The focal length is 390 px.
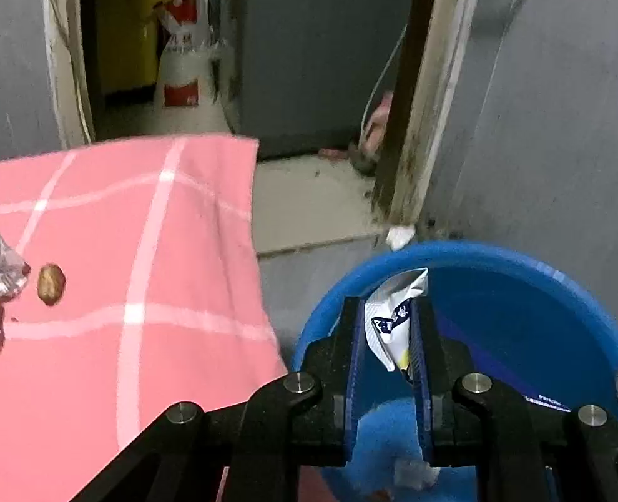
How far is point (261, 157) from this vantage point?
45.06 inches

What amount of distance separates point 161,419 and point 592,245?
26.50 inches

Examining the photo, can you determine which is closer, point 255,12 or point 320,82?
point 255,12

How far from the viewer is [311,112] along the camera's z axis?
106.6 cm

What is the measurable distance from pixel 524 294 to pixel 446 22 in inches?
22.43

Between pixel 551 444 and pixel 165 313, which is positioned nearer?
pixel 551 444

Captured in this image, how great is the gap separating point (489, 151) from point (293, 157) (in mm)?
635

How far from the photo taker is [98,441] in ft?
0.378

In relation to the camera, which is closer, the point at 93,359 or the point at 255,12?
the point at 93,359

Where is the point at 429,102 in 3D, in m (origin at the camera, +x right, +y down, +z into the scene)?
(0.247, -0.312, 0.733)

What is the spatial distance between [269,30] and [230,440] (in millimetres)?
982

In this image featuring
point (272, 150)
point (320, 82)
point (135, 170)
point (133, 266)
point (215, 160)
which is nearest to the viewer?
point (133, 266)

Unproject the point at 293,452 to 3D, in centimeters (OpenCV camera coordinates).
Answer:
(-0.5, 4.0, 6.9)

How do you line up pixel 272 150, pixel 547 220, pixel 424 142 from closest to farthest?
pixel 547 220 → pixel 424 142 → pixel 272 150

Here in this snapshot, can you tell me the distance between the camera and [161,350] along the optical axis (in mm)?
142

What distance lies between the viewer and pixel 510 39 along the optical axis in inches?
23.48

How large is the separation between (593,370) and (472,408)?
28.3 centimetres

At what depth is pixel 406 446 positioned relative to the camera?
0.436 meters

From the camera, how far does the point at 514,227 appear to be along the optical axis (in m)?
0.710

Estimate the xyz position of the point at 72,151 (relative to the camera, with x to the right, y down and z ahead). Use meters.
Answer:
(-0.205, -0.075, 0.272)

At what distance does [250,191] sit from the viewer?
26.2 centimetres

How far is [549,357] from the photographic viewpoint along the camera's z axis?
311 millimetres

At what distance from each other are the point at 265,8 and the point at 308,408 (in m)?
0.966
